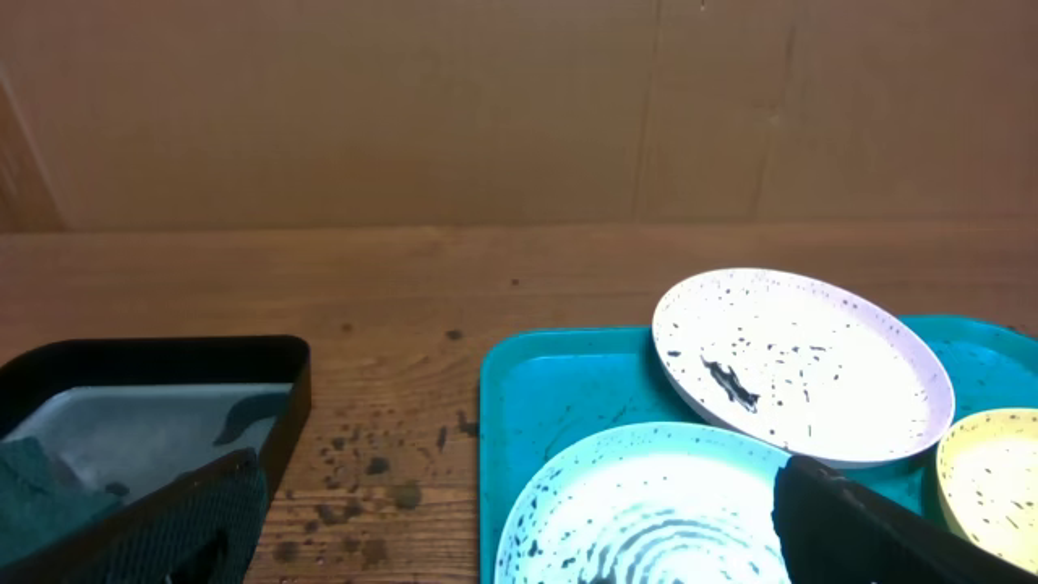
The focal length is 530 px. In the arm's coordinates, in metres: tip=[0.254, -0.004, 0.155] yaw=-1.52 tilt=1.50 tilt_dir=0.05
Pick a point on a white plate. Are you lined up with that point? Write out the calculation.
White plate: pixel (837, 395)
Where the gripper would land, going straight down: below the image
Error right in the image ≈ 0.211 m
Error up in the image ≈ 0.198 m
Image right, in the arm's axes = (cos(yaw), sin(yaw)) = (cos(-1.52), sin(-1.52)) = (0.051, -0.999)
Image up, in the arm's axes = (-sin(yaw), cos(yaw)) = (0.999, 0.051)
Move = error right × image right + error up × image up = 0.211 × (0.051, -0.999) + 0.198 × (0.999, 0.051) = (0.209, -0.201) m
Goal = tip + move = (0.254, -0.004) + (0.209, -0.201) = (0.463, -0.205) m
Length of the move = √(0.209² + (-0.201)²) = 0.290 m
Lined up (within 0.02 m)? 0.290 ≥ 0.02, so no
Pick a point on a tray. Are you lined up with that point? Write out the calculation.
Tray: pixel (571, 380)
Where the gripper would land, going straight down: below the image
Error right in the image ≈ 0.039 m
Error up in the image ≈ 0.223 m
Image right, in the arm's axes = (cos(yaw), sin(yaw)) = (cos(-1.52), sin(-1.52)) = (0.051, -0.999)
Image up, in the arm's axes = (-sin(yaw), cos(yaw)) = (0.999, 0.051)
Move = error right × image right + error up × image up = 0.039 × (0.051, -0.999) + 0.223 × (0.999, 0.051) = (0.225, -0.028) m
Goal = tip + move = (0.254, -0.004) + (0.225, -0.028) = (0.479, -0.032) m
Length of the move = √(0.225² + (-0.028)²) = 0.227 m
Lined up (within 0.02 m)? 0.227 ≥ 0.02, so no
